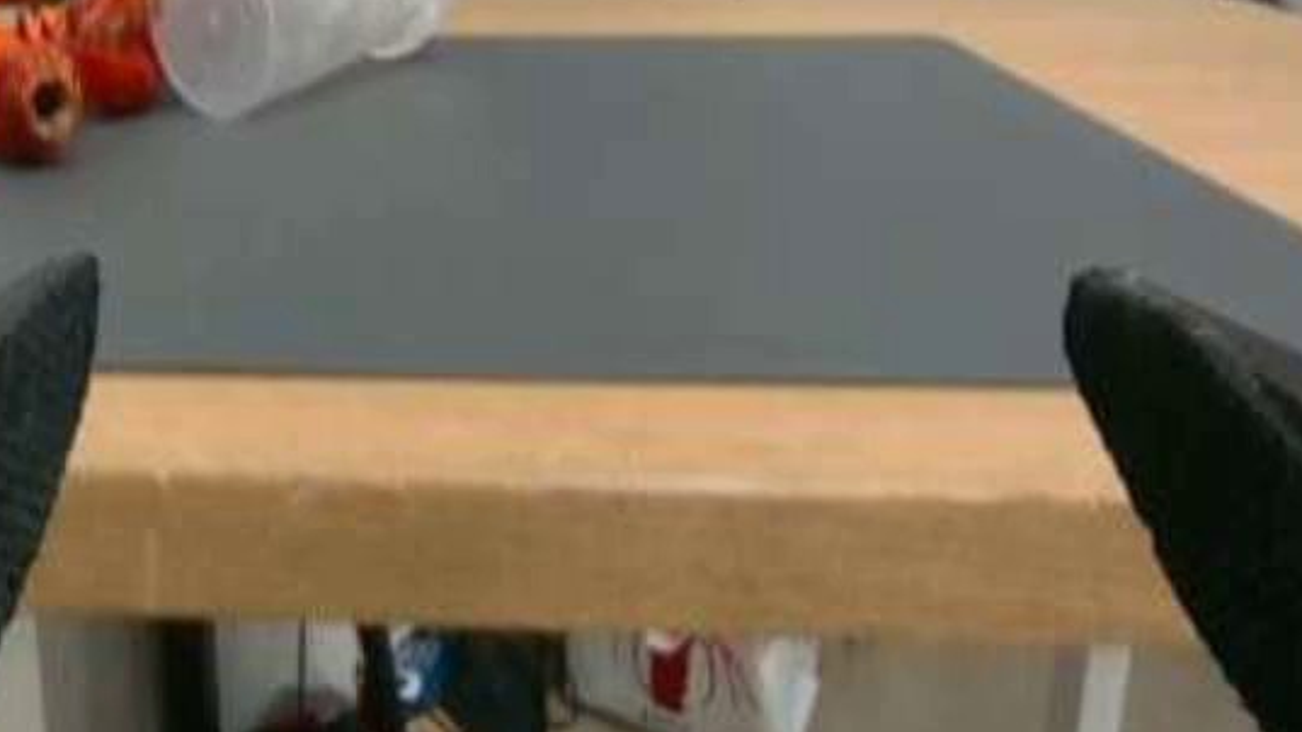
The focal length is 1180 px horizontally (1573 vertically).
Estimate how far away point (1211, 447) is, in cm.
10.1
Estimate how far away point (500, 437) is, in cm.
19.7
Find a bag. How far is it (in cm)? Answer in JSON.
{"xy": [718, 694], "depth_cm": 134.8}
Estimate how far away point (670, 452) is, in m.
0.190
